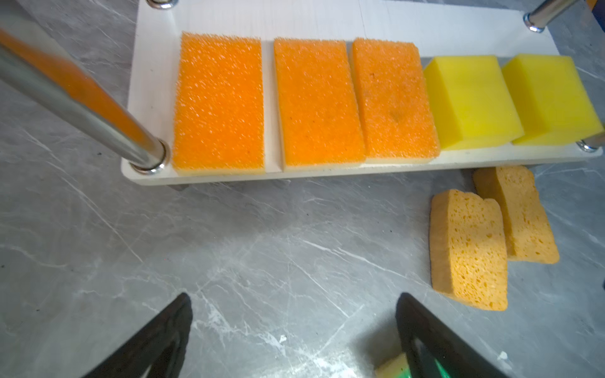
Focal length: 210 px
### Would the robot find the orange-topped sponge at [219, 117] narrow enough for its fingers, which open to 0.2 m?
Yes

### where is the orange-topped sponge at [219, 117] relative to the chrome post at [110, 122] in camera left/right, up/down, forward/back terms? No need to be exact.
Right by 0.04 m, up by 0.02 m, forward by 0.05 m

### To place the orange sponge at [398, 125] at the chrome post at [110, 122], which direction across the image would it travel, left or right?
Left

